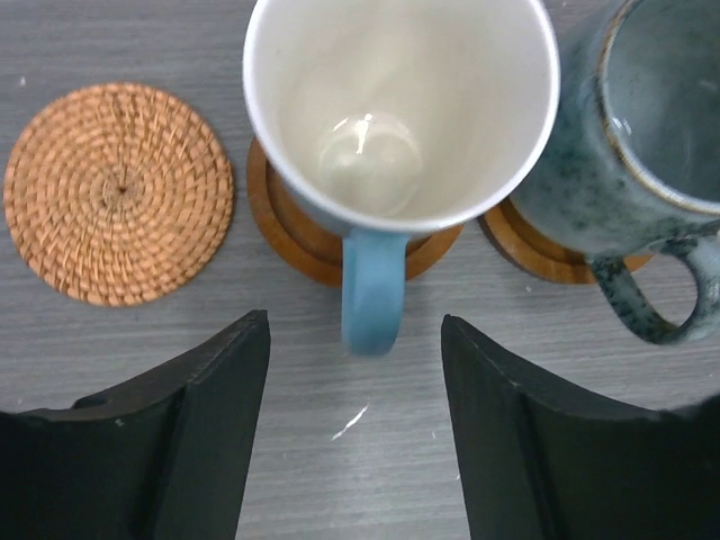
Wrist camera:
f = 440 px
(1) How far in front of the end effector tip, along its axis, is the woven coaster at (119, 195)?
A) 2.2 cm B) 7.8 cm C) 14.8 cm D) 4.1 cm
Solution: B
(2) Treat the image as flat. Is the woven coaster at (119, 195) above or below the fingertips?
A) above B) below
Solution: A
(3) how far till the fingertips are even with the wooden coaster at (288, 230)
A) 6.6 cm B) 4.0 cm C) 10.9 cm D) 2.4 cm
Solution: A
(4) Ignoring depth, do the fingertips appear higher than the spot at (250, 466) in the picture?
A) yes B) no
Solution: A
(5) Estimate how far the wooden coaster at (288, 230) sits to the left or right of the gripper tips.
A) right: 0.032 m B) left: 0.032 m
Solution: B
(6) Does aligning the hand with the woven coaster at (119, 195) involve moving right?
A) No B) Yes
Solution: A
